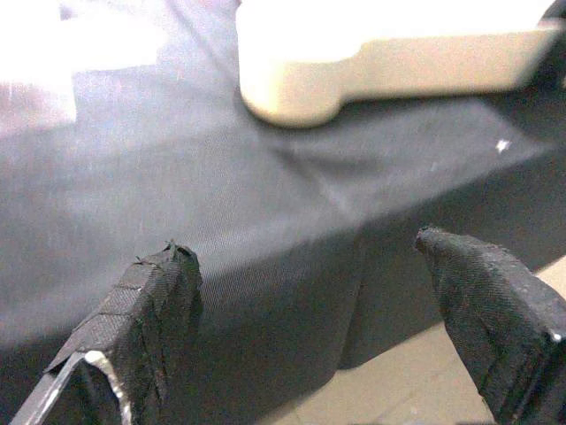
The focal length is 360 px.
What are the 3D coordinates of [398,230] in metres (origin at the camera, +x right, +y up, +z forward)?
(0.047, -0.008, 0.156)

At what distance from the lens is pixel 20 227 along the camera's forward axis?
0.127 m

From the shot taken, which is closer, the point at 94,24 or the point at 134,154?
the point at 134,154

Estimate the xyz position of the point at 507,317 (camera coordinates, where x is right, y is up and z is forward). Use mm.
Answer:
(40, -19, 65)

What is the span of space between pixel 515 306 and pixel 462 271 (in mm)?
17

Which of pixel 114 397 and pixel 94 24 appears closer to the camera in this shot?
pixel 114 397

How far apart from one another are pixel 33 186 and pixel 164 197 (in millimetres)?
52

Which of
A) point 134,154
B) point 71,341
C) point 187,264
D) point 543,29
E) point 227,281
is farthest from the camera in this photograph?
point 543,29

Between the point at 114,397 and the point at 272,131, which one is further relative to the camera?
the point at 272,131

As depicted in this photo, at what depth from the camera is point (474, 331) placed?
0.076 m

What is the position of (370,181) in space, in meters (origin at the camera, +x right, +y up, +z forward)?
(0.037, 0.014, 0.161)

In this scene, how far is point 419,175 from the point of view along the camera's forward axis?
6.56 inches

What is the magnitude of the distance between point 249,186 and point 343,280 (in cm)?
5.7

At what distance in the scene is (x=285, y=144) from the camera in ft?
0.561

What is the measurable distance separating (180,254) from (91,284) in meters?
0.047

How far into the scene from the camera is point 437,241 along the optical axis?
94 millimetres

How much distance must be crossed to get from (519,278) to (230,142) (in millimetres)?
131

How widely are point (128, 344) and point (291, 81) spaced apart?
137 millimetres

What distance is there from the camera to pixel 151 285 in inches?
2.90

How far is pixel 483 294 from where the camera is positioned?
0.239ft

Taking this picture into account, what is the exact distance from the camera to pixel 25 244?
0.123m

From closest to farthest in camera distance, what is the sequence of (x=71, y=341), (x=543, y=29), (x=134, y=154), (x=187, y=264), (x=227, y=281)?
(x=71, y=341), (x=187, y=264), (x=227, y=281), (x=134, y=154), (x=543, y=29)

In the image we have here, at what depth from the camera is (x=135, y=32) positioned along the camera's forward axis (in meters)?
0.220
